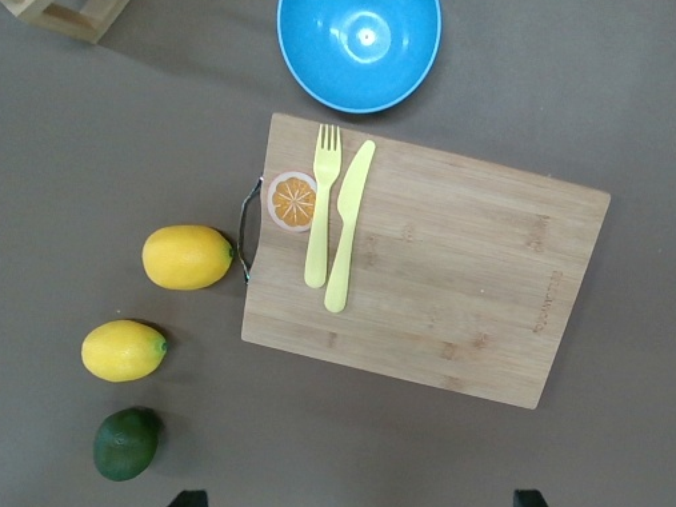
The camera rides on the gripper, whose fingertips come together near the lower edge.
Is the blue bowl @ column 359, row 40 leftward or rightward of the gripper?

left

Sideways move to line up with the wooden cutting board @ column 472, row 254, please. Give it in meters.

0.086 to the right

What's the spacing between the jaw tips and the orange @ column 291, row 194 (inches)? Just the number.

15.2

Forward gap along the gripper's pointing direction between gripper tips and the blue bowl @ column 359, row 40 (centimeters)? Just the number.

32.0

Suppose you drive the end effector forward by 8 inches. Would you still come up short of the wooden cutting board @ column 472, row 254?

yep

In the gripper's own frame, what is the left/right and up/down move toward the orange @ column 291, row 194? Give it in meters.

0.090 to the left, then 0.140 up

